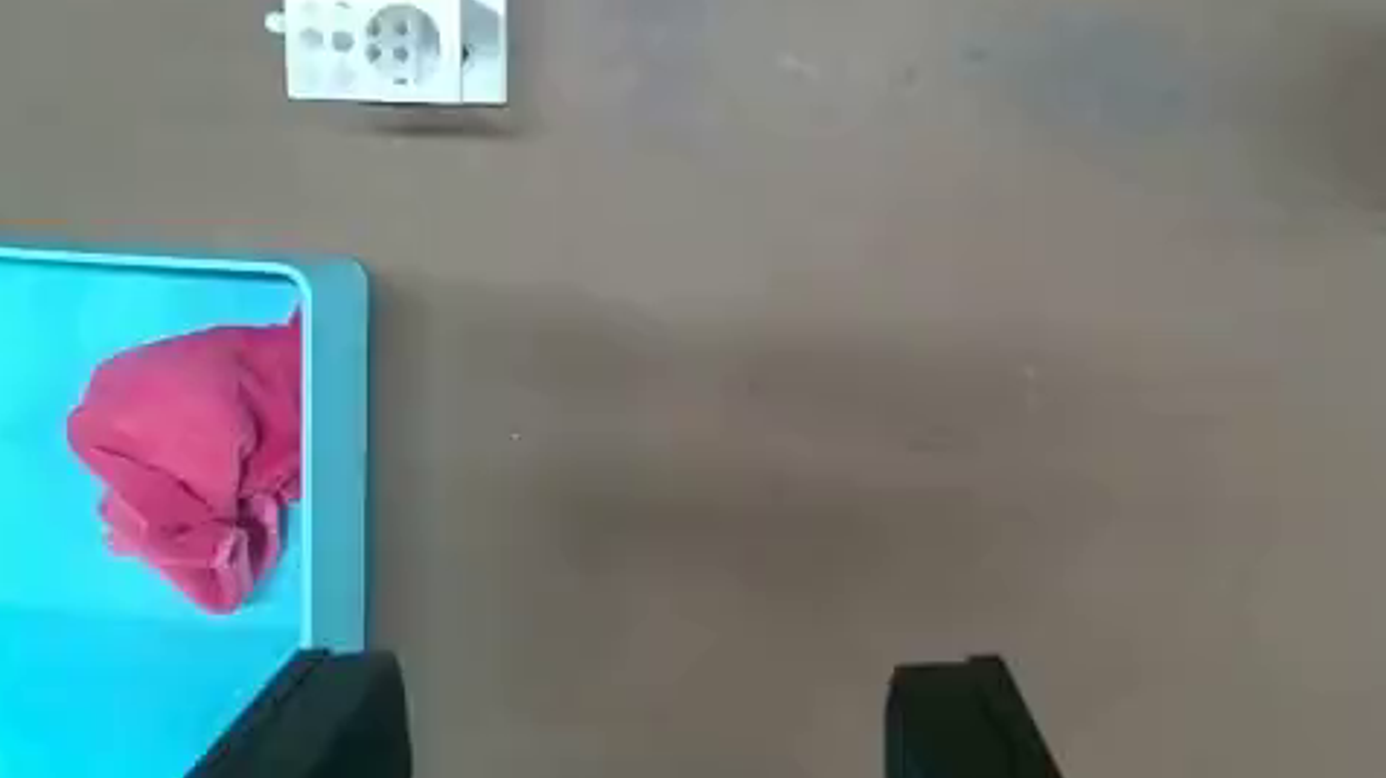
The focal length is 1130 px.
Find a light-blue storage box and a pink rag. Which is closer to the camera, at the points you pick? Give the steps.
Light-blue storage box: at (4, 689), depth ≈ 59.5 cm
Pink rag: at (184, 421), depth ≈ 51.9 cm
Depths: 51.9 < 59.5
Answer: pink rag
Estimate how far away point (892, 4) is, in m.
0.533
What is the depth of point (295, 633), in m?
0.587
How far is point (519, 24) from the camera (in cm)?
53.7
